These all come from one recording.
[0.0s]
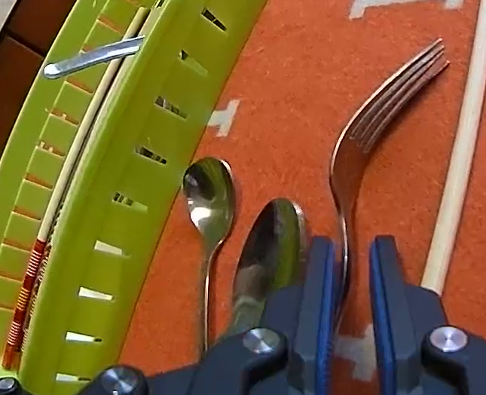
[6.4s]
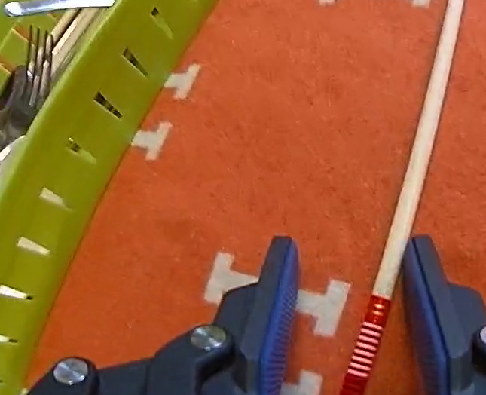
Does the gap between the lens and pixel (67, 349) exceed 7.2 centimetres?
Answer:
yes
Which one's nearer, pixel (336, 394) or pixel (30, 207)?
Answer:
That would be pixel (336, 394).
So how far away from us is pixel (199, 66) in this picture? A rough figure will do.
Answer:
It's 19 centimetres away.
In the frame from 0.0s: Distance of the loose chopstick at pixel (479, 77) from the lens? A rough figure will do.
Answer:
12 centimetres from the camera.
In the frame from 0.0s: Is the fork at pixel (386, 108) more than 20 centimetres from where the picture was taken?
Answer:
no
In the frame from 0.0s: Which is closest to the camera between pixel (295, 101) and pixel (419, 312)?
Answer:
Pixel (419, 312) is nearer.
